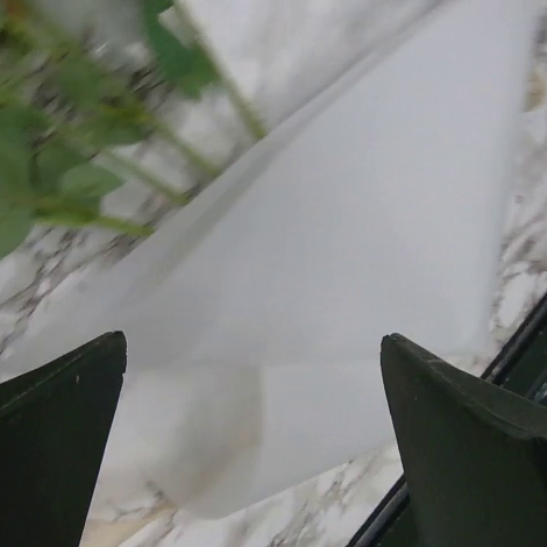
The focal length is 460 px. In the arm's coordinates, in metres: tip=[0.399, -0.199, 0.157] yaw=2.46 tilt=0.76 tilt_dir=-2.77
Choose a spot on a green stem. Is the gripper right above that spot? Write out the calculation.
Green stem: pixel (242, 105)
Where the gripper would land: (159, 265)
Gap right in the image: about 0.054 m
Gap up in the image: about 0.093 m
Image right, in the arm's axes = (cos(yaw), sin(yaw)) = (cos(2.46), sin(2.46)) = (-0.777, 0.630)
Image up, in the arm's axes = (-sin(yaw), cos(yaw)) = (-0.630, -0.777)
Move = gap right * image right + gap up * image up = 0.054 * (-0.777, 0.630) + 0.093 * (-0.630, -0.777) = (-0.101, -0.038) m
Target = tip + move = (0.399, -0.199) + (-0.101, -0.038) = (0.298, -0.237) m
Distance to move = sqrt((-0.101)^2 + (-0.038)^2) = 0.108 m
Lined up (within 0.02 m)? 0.108 >= 0.02, so no
